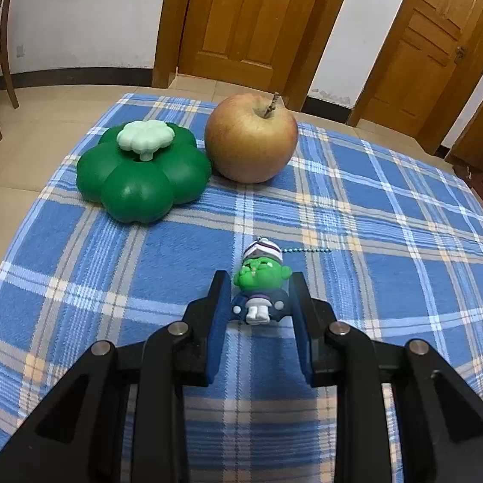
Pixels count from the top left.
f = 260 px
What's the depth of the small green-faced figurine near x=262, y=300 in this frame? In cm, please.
It's roughly 11.0 centimetres from the lens.
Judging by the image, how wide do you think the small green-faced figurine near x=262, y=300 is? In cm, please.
My estimate is 2.3 centimetres.
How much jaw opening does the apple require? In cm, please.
About 6.6 centimetres.
